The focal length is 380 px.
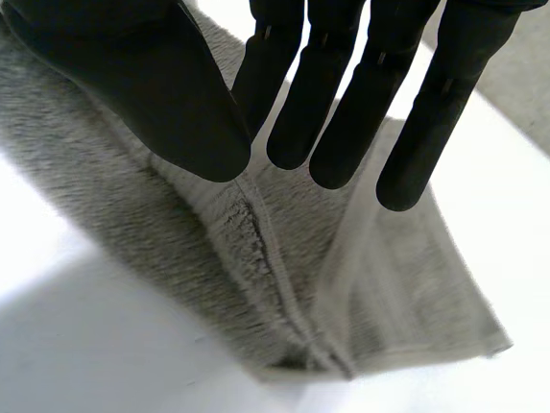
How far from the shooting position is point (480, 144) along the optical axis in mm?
420

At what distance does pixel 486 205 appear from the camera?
336mm

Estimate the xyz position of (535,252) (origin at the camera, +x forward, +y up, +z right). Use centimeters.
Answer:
(32.6, -4.0, 23.0)

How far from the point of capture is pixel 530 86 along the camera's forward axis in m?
0.505

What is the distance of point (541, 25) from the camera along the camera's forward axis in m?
0.469

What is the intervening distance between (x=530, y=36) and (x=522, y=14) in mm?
30

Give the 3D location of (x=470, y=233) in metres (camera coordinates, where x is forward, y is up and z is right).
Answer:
(0.293, -0.022, 0.154)

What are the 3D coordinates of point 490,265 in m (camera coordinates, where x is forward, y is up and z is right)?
(0.279, -0.044, 0.162)

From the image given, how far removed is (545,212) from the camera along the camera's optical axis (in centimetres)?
39.5

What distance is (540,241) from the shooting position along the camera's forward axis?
0.346m

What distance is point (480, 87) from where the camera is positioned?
0.538 m

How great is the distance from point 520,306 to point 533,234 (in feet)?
0.373

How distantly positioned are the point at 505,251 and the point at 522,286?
0.032 metres

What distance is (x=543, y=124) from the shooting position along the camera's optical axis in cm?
51.4

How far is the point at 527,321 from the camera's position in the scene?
0.261 meters
